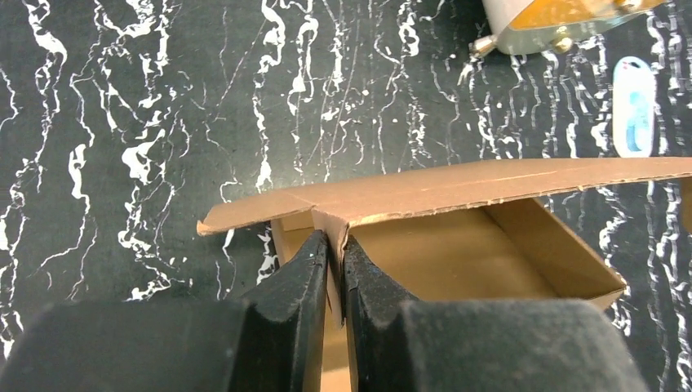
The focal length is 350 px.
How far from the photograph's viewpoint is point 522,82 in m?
0.483

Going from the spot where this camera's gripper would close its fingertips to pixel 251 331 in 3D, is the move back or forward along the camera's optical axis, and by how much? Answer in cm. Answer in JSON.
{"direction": "back", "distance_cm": 10.8}

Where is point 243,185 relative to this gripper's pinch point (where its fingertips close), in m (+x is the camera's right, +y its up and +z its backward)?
(-0.100, 0.032, -0.226)

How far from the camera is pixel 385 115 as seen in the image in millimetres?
425

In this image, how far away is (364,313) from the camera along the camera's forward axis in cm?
7.1

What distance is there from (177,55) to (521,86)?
0.436 meters

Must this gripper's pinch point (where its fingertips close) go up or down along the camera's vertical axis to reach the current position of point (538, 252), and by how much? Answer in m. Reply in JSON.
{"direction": "down", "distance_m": 0.031}

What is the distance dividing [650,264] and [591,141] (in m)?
0.201

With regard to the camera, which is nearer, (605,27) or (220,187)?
(220,187)

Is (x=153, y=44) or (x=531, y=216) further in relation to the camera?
(x=153, y=44)

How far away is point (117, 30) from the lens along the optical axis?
35.7cm

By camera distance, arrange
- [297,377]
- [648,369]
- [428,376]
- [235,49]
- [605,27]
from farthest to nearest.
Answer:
[648,369], [605,27], [235,49], [297,377], [428,376]

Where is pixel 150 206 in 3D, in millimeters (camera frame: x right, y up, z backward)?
(-189, -7, -350)

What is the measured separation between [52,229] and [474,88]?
49.8 cm

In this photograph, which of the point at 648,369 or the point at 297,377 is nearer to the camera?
the point at 297,377

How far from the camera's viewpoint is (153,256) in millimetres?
346

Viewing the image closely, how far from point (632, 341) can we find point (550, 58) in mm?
416

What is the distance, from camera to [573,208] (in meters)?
0.484

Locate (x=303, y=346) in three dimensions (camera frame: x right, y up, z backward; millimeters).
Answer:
(-8, -32, -76)

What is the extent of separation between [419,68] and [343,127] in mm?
130

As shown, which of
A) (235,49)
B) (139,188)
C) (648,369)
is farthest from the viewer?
(648,369)

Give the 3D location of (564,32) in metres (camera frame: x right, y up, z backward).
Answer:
(0.268, 0.199, -0.415)

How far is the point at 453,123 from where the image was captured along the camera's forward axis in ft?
1.470

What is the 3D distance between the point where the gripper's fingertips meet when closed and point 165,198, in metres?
0.269

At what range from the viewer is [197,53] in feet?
1.233

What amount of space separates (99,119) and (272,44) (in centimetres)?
19.6

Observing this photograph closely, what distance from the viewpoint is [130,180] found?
34.7cm
